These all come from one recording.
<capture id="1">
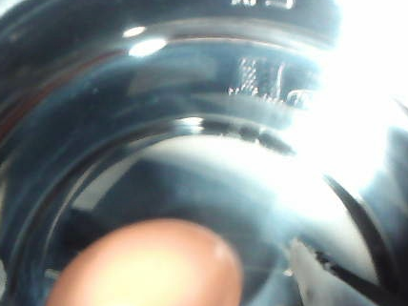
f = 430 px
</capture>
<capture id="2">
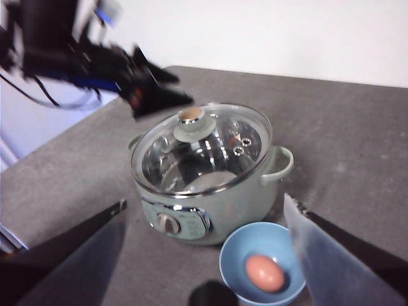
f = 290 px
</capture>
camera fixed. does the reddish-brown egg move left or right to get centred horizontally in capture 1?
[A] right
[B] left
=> [A]
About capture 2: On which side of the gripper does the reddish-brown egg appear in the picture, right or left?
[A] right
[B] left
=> [A]
